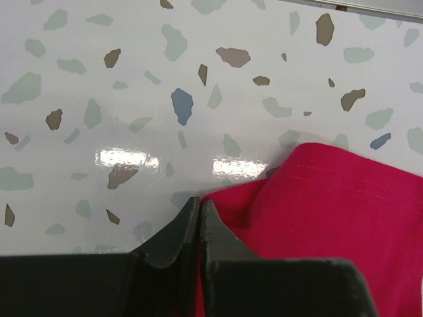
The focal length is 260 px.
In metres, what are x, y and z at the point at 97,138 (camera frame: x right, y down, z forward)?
(-0.069, -0.013, 0.150)

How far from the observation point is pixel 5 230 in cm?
14.5

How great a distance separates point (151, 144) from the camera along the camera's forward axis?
153 millimetres

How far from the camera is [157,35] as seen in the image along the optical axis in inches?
6.01

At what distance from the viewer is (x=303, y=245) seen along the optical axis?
150 millimetres

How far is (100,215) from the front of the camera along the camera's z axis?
0.150m

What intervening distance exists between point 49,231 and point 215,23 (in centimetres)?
15.8

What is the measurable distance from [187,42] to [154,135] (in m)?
0.060

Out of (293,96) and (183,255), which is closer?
(183,255)

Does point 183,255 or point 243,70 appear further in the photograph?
point 243,70

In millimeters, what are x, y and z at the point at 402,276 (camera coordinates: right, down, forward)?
(119, 73, 162)

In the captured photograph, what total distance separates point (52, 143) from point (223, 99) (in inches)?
4.07

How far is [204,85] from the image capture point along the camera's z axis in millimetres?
155

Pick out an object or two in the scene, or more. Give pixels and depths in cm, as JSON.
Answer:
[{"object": "red hem", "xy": [330, 211], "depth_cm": 15.3}]

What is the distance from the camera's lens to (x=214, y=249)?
78 mm

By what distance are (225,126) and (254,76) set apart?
3.6 centimetres

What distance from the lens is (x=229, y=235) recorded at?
0.301ft

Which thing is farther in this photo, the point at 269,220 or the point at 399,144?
the point at 399,144
